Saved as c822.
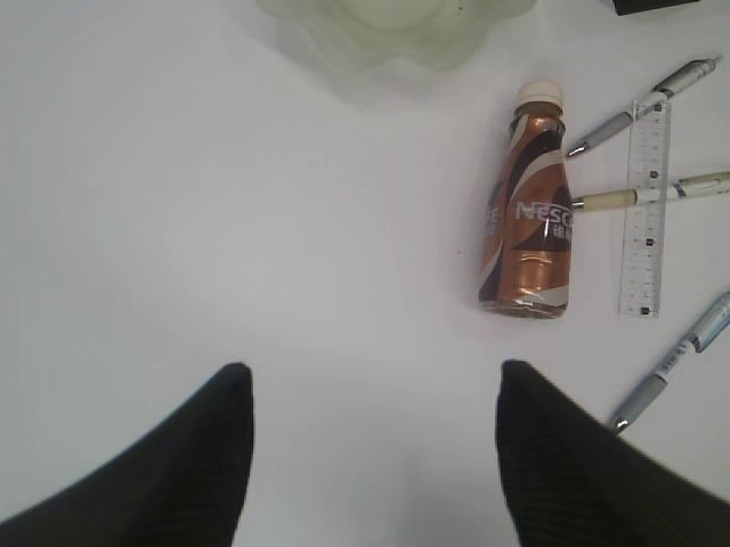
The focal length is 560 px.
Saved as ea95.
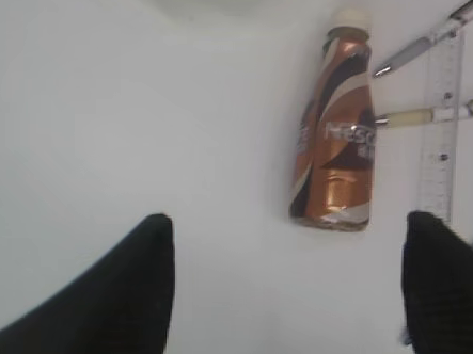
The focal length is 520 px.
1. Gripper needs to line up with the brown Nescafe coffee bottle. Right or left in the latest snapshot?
right
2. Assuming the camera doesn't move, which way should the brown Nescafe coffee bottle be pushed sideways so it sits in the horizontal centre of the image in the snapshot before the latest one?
left
